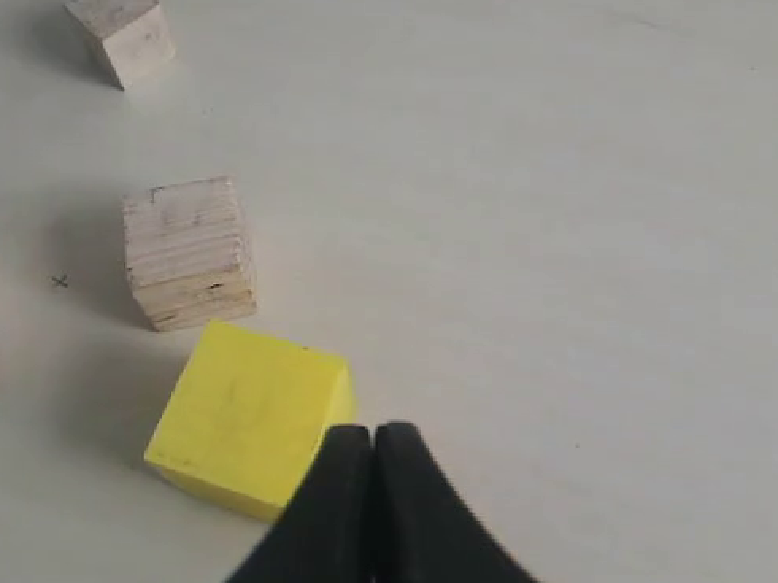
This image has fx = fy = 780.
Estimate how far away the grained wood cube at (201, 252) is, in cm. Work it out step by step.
Real size ≈ 5.3 cm
Endpoints: (126, 267), (247, 243)
Size in the image = √((247 − 126)² + (267 − 243)²) = 123 px
Depth = focal length × real size ÷ size in the image = 780 × 5.3 ÷ 123 = 33.6 cm
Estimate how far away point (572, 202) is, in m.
0.400
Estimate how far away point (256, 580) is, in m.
0.074
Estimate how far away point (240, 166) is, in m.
0.422
